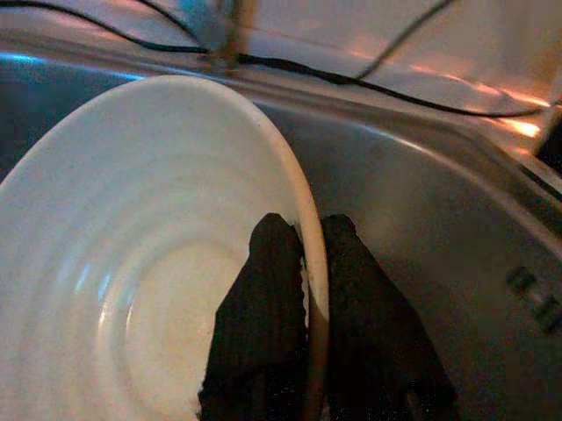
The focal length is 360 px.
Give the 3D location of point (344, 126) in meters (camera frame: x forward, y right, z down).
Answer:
(0.324, 0.058, -0.074)

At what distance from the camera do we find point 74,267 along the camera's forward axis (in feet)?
0.52

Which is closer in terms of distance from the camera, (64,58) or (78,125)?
(78,125)

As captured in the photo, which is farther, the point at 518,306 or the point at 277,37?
the point at 277,37

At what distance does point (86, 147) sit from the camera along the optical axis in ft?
0.48

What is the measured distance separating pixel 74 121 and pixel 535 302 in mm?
264

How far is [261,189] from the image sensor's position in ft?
0.38

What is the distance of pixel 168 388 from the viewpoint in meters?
0.13

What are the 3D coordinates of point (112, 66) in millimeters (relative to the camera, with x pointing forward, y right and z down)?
(298, -146, -121)

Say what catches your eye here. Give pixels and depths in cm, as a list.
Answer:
- white bowl (131,263): 15.6 cm

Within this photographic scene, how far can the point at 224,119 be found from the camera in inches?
4.47

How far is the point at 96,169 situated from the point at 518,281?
252 mm

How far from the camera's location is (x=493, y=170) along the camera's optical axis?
28.8 cm

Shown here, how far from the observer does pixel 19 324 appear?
147 millimetres

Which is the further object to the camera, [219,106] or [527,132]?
[527,132]

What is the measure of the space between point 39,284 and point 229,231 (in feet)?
0.31

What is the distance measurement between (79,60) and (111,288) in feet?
0.76

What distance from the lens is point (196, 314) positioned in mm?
132
